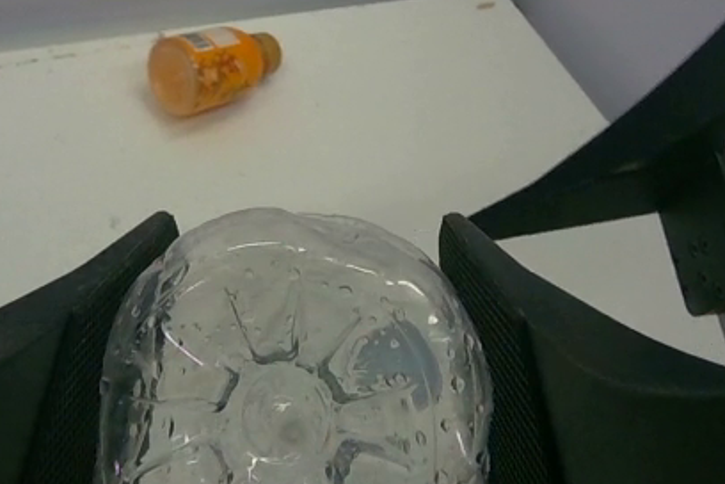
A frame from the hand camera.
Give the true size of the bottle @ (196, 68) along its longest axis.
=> Around 0.12 metres.
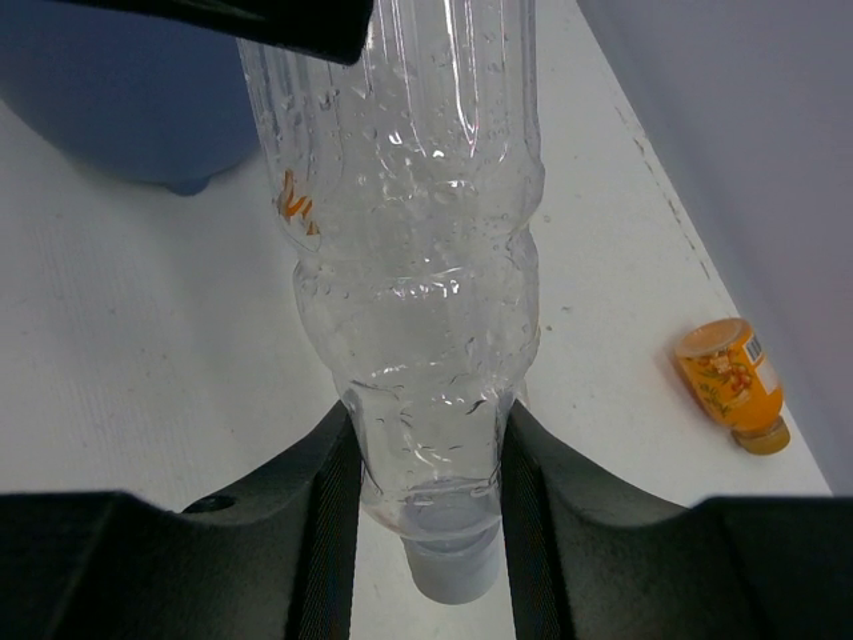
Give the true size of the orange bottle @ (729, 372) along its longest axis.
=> Around 0.12 metres.
